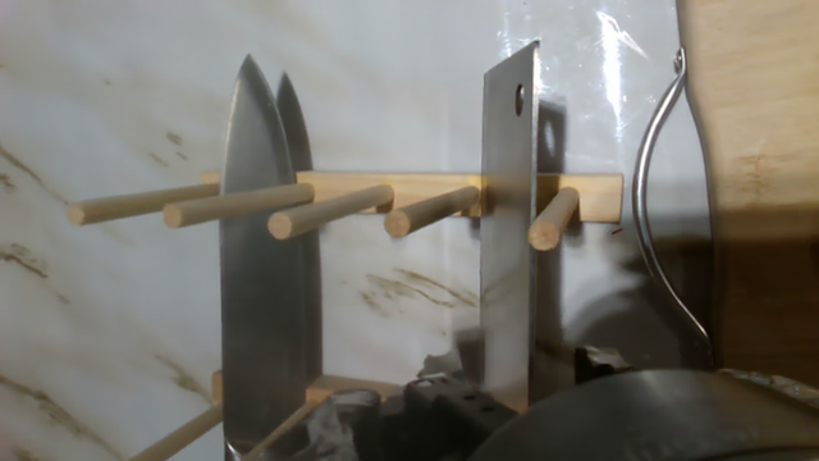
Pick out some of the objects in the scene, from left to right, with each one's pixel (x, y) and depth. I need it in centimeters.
1. kitchen knife: [264, 283]; 28.4 cm
2. wooden peg rack: [325, 386]; 30.8 cm
3. wooden peg rack: [411, 202]; 26.9 cm

